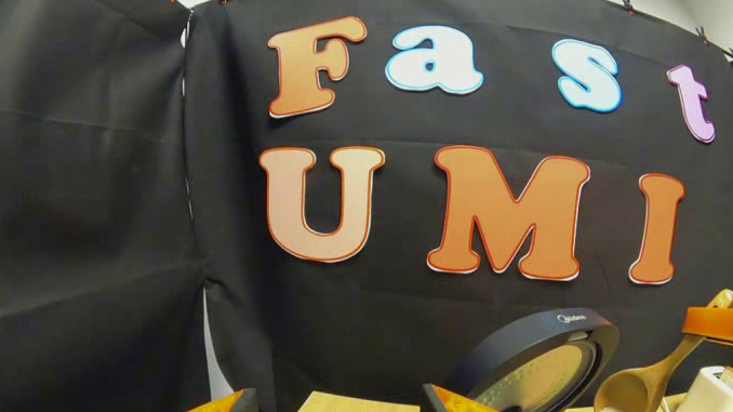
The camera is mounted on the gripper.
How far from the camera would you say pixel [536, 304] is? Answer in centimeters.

73.5 cm

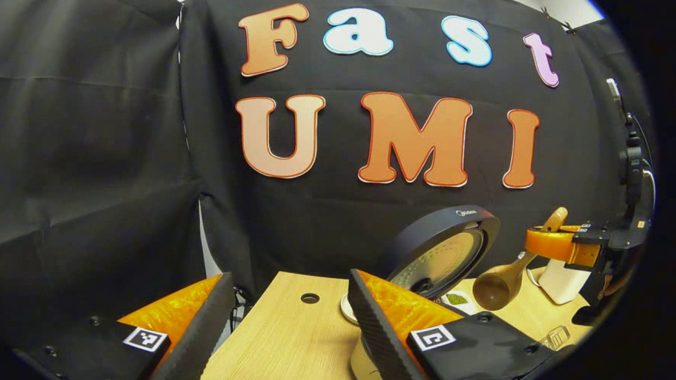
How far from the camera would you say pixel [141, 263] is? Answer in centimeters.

57.3 cm

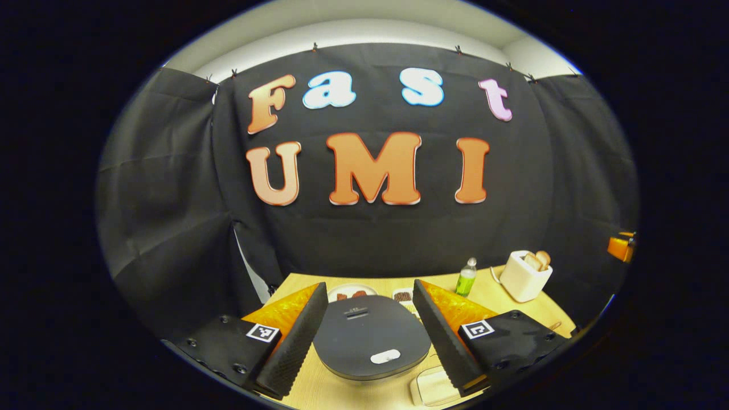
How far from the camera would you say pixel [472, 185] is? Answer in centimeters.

69.2 cm

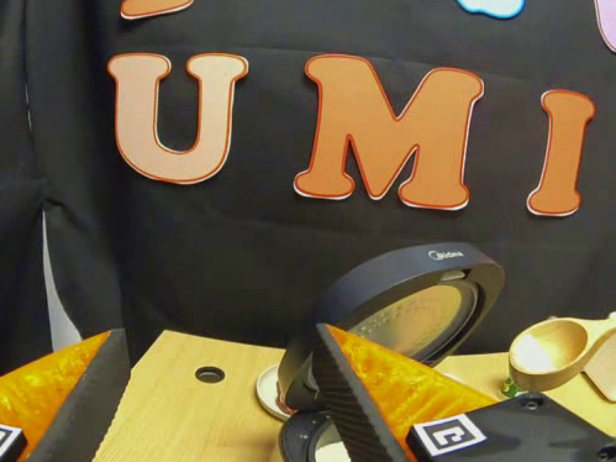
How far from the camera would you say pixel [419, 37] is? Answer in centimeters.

71.4 cm

